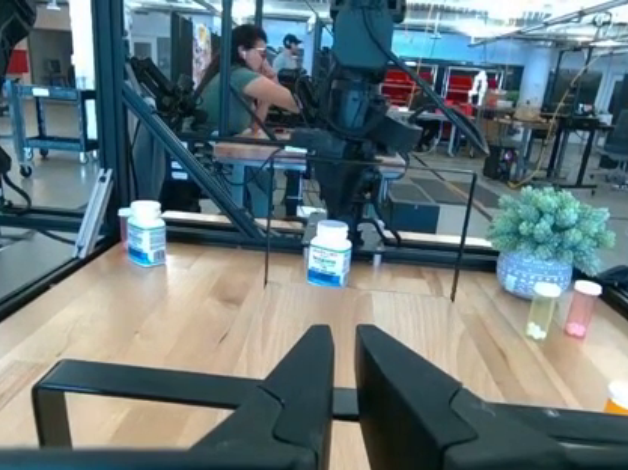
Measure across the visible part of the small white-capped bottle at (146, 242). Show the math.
Actual size ≈ 9.0 cm
Edges: (146, 201), (146, 265)
Size in pixels = 265 − 201 = 64 px
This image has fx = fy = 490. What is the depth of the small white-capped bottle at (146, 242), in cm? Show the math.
Distance from the camera = focal length × actual size ÷ size in pixels = 490 × 9.0 ÷ 64 = 68.9 cm
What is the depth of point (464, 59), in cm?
416.9
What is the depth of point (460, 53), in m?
4.153
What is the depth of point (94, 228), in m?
0.730
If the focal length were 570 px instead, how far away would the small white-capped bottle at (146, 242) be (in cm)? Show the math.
Distance from the camera = focal length × actual size ÷ size in pixels = 570 × 9.0 ÷ 64 = 80.2 cm
